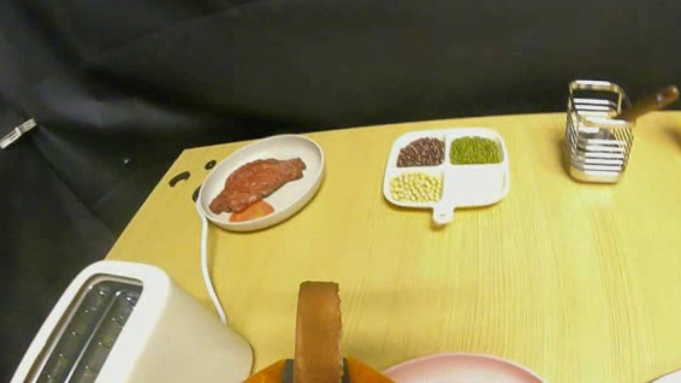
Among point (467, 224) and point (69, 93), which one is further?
point (69, 93)

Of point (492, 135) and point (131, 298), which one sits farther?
point (492, 135)

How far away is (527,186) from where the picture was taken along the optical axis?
0.447 m

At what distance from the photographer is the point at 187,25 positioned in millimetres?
604

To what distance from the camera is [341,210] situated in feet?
1.645

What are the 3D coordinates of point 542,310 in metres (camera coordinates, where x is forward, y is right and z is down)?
(0.314, 0.187, 0.122)

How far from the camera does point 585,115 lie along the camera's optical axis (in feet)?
1.255

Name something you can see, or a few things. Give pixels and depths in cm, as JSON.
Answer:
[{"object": "black cloth wall", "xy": [383, 46], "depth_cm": 58.3}, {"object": "white toaster", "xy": [118, 371], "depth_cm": 19.4}, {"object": "steak plate", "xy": [260, 181], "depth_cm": 58.1}, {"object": "wooden table", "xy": [563, 275], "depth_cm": 33.6}, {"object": "divided bean dish", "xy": [446, 168], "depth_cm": 48.8}]

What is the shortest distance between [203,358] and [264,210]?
302mm

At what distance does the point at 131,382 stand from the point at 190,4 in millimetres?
646

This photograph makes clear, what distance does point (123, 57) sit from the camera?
0.666 meters

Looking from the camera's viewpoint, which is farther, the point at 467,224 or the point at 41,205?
the point at 41,205

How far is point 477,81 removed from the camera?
1.948ft

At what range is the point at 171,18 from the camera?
0.595 metres

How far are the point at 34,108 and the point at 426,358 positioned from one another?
0.976 metres

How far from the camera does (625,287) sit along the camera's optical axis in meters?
0.300

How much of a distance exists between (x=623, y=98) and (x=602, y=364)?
353mm

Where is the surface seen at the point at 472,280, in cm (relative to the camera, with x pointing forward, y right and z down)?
(36.5, 13.1, 9.9)
